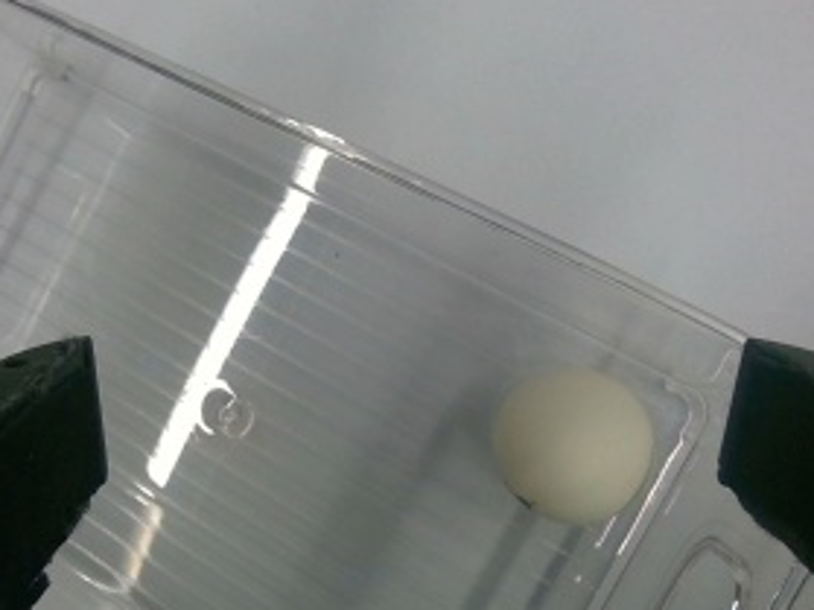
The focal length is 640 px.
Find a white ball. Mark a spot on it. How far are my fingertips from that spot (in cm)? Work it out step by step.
Where the fingertips would meet: pixel (410, 360), depth ~ 11.4 cm
White ball: pixel (573, 427), depth ~ 16.2 cm
Forward = object depth - fingertip depth = 16.2 - 11.4 = 4.8 cm
Right of the fingertips ~ 4.6 cm
Down from the fingertips ~ 2.1 cm
Total distance = sqrt(forward**2 + right**2 + down**2) = sqrt(4.8**2 + 4.6**2 + 2.1**2) = 7.0 cm
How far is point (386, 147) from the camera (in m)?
0.207
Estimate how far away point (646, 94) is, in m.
0.192
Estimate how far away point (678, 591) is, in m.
0.188
